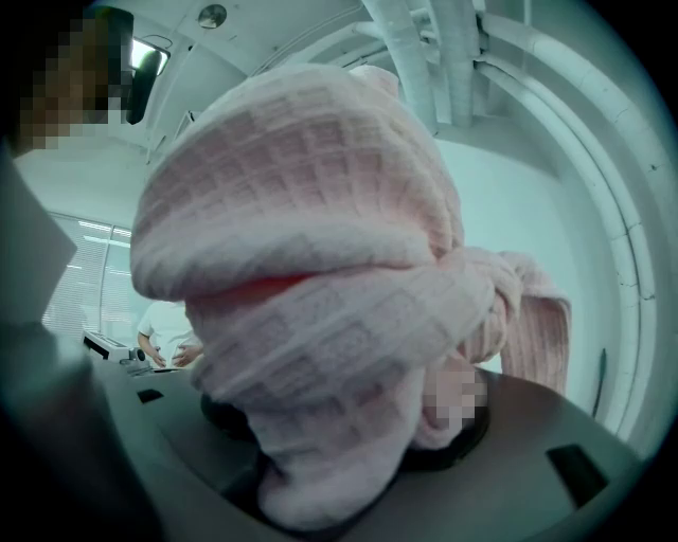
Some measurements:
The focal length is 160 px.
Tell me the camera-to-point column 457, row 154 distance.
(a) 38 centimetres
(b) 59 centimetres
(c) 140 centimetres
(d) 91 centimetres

(b)

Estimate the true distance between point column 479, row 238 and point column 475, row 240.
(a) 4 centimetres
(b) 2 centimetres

(b)

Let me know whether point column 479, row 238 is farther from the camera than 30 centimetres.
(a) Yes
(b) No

(a)

